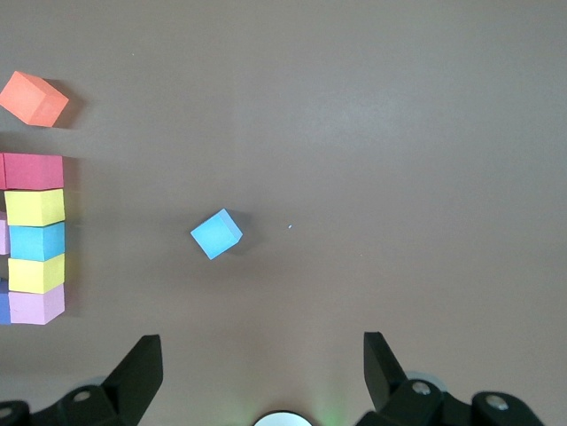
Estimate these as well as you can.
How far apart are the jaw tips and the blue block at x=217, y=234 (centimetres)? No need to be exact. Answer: 44 centimetres
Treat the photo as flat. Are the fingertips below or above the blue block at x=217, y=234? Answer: below
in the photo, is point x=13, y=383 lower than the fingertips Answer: yes
